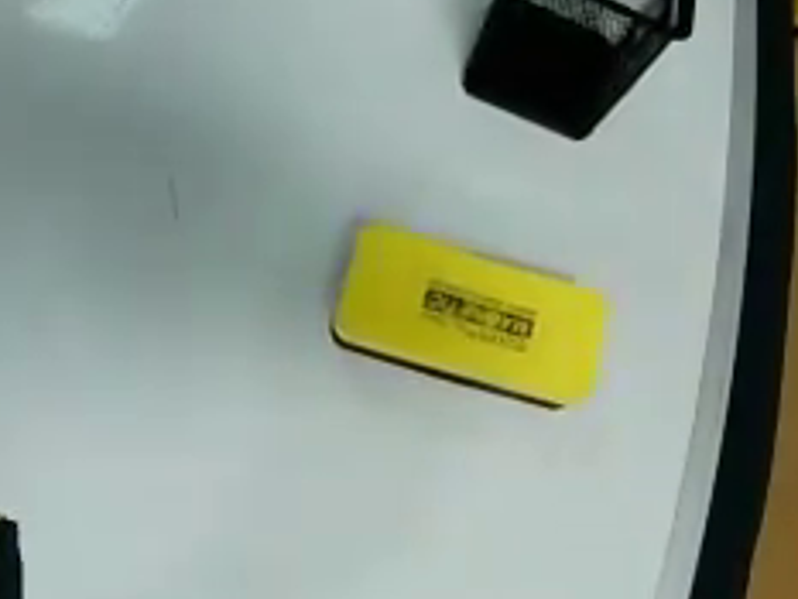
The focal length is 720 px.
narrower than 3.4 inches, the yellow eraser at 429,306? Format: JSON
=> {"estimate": true}
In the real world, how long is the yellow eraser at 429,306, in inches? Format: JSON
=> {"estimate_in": 4.2}
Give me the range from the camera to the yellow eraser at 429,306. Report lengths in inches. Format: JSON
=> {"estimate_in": 11.1}
